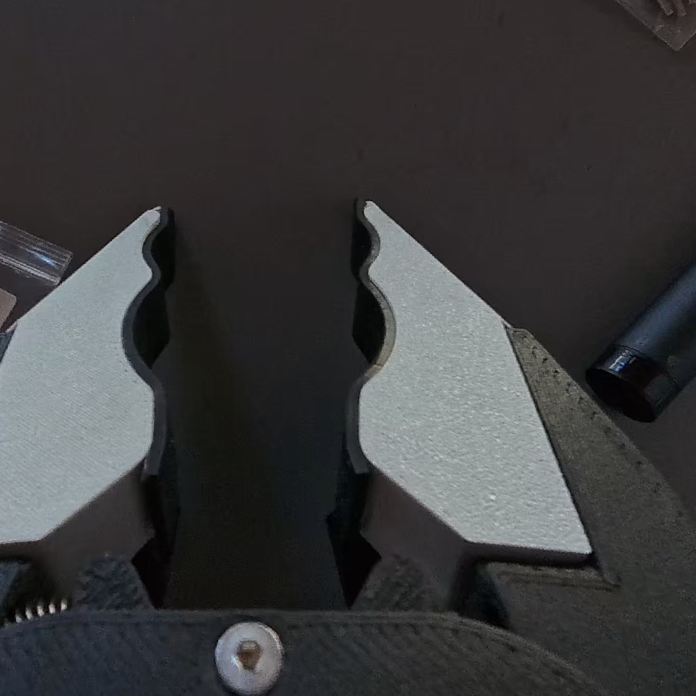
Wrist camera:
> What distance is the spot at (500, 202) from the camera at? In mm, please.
Roughly 155 mm.
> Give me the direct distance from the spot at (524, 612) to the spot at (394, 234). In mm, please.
About 74 mm, straight-line.
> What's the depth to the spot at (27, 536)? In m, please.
0.063 m from the camera.
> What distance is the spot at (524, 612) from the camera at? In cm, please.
Estimated at 6.5 cm.
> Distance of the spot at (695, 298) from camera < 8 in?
yes
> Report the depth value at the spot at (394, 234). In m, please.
0.118 m or so.
